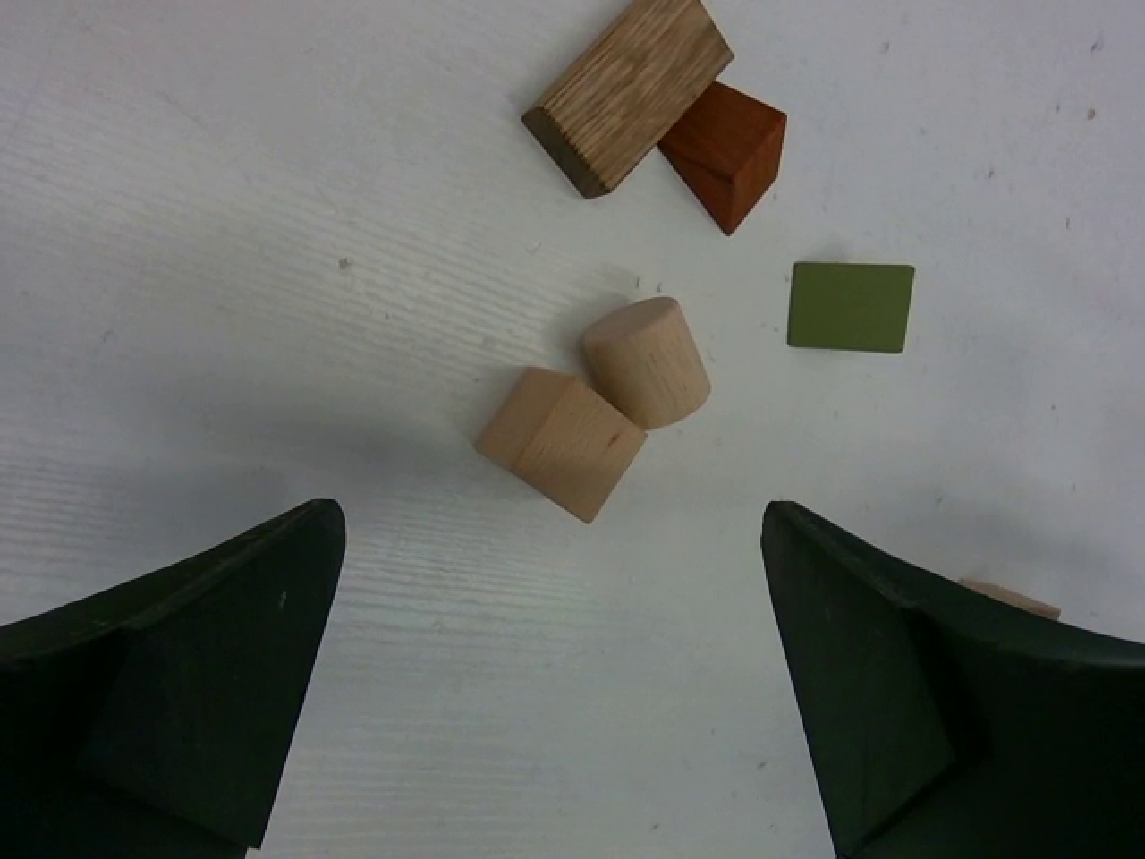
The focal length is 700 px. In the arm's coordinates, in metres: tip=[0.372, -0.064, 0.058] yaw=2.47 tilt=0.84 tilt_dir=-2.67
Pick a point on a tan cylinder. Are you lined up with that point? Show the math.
Tan cylinder: at (641, 349)
Going straight down, the gripper lands at: (467, 502)
Offset right in the image ≈ 0.041 m
Offset up in the image ≈ 0.044 m
Image right, in the arm's axes = (cos(yaw), sin(yaw)) = (cos(2.47), sin(2.47)) = (-0.783, 0.622)
Image up, in the arm's axes = (-sin(yaw), cos(yaw)) = (-0.622, -0.783)
Move = offset right × image right + offset up × image up = 0.041 × (-0.783, 0.622) + 0.044 × (-0.622, -0.783) = (-0.059, -0.009) m
Goal = tip + move = (0.372, -0.064) + (-0.059, -0.009) = (0.313, -0.073) m
Distance to move = √((-0.059)² + (-0.009)²) = 0.060 m
Lined up (within 0.02 m)? 0.060 ≥ 0.02, so no
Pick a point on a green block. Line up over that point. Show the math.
Green block: at (848, 305)
Going straight down, the gripper lands at: (467, 502)
Offset right in the image ≈ 0.128 m
Offset up in the image ≈ 0.061 m
Image right, in the arm's axes = (cos(yaw), sin(yaw)) = (cos(2.47), sin(2.47)) = (-0.783, 0.622)
Image up, in the arm's axes = (-sin(yaw), cos(yaw)) = (-0.622, -0.783)
Move = offset right × image right + offset up × image up = 0.128 × (-0.783, 0.622) + 0.061 × (-0.622, -0.783) = (-0.138, 0.032) m
Goal = tip + move = (0.372, -0.064) + (-0.138, 0.032) = (0.234, -0.032) m
Distance to move = √((-0.138)² + 0.032²) = 0.142 m
Already lined up (within 0.02 m)? 0.142 ≥ 0.02, so no
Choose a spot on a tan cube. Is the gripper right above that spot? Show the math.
Tan cube: at (555, 433)
Going straight down, the gripper lands at: (467, 502)
Offset right in the image ≈ 0.015 m
Offset up in the image ≈ 0.022 m
Image right, in the arm's axes = (cos(yaw), sin(yaw)) = (cos(2.47), sin(2.47)) = (-0.783, 0.622)
Image up, in the arm's axes = (-sin(yaw), cos(yaw)) = (-0.622, -0.783)
Move = offset right × image right + offset up × image up = 0.015 × (-0.783, 0.622) + 0.022 × (-0.622, -0.783) = (-0.025, -0.008) m
Goal = tip + move = (0.372, -0.064) + (-0.025, -0.008) = (0.347, -0.072) m
Distance to move = √((-0.025)² + (-0.008)²) = 0.026 m
Lined up (within 0.02 m)? 0.026 ≥ 0.02, so no
